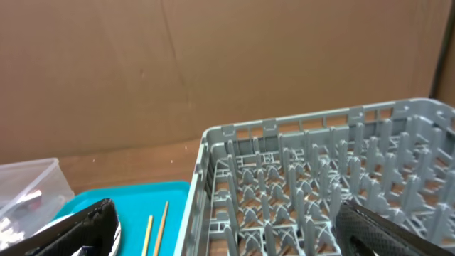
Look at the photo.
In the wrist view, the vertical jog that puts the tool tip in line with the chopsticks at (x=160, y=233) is 272 millimetres down.
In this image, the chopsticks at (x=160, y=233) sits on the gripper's left.
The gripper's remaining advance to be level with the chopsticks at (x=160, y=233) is 222 millimetres.
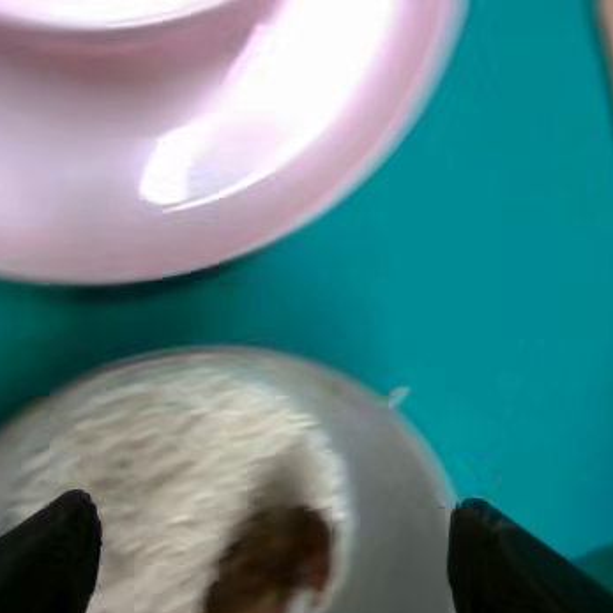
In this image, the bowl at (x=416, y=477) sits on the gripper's right.
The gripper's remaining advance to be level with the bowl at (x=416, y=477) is 54 millimetres.
